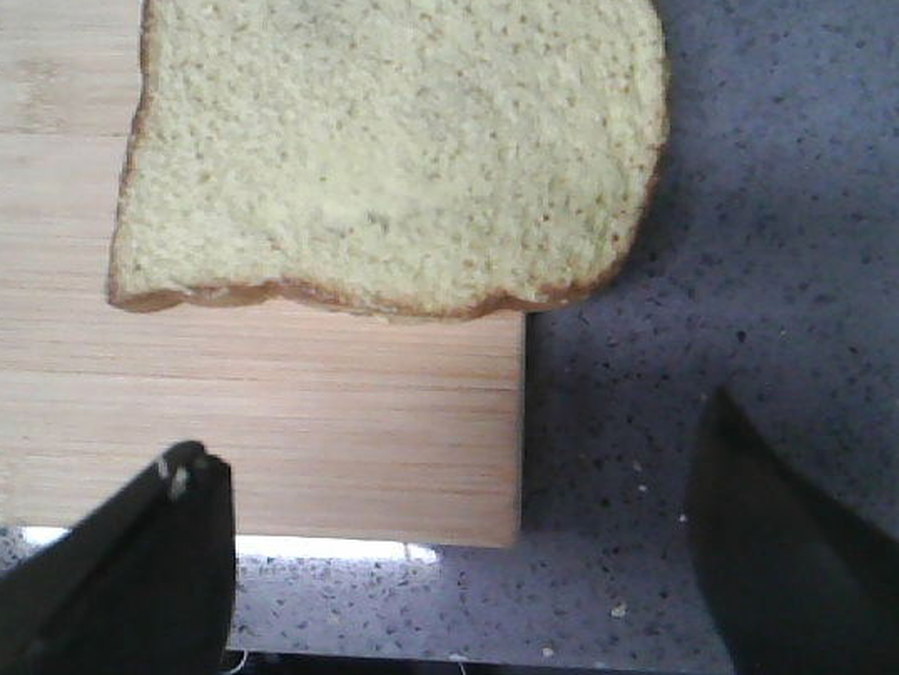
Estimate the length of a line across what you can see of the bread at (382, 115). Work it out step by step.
Physical size ≈ 14.0 cm
Edges: (140, 99), (663, 135)
Size in the image = √((663 − 140)² + (135 − 99)²) = 524 px
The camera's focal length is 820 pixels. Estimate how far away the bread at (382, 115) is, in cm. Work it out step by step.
Depth = focal length × physical size / size in the image = 820 × 14.0 / 524 = 21.9 cm
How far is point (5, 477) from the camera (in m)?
0.226
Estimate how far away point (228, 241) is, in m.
0.216
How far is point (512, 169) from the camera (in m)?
0.213
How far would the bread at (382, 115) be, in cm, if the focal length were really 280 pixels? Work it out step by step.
Depth = focal length × physical size / size in the image = 280 × 14.0 / 524 = 7.5 cm
